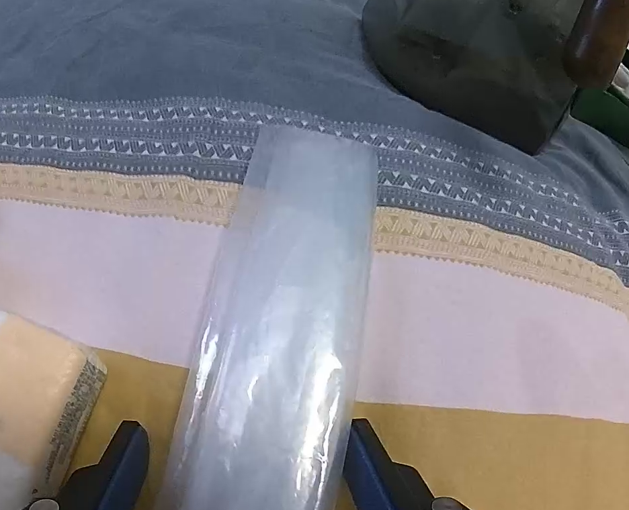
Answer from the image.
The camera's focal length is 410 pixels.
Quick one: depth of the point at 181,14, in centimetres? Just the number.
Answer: 27.4
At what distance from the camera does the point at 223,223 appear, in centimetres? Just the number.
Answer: 17.4
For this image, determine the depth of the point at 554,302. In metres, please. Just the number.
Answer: 0.188
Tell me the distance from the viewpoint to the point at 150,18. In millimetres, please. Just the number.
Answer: 268
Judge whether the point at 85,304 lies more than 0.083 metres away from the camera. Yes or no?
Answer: yes
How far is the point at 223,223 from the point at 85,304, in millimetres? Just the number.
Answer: 65
